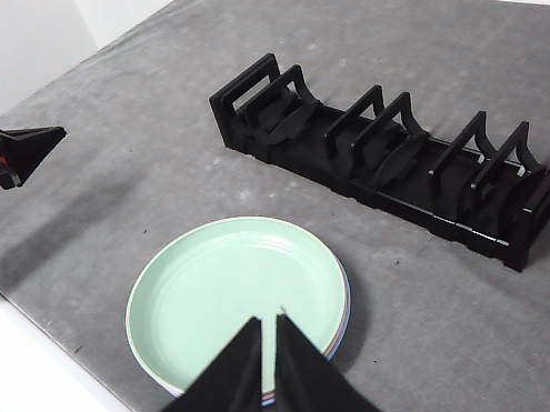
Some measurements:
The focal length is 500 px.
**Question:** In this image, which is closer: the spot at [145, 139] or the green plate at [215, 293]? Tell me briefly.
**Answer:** Going with the green plate at [215, 293].

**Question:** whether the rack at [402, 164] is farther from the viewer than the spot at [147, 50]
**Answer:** nope

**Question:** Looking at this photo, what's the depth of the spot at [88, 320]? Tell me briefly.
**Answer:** Close to 526 mm.

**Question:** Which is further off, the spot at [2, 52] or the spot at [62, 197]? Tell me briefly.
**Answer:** It's the spot at [2, 52].

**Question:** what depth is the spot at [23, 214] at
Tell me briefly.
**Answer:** 681 mm from the camera.

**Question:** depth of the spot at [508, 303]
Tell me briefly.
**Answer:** Depth: 438 mm.

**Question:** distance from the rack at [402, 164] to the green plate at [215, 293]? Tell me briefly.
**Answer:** About 252 mm.

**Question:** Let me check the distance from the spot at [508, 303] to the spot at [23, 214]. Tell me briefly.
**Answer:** Around 600 mm.

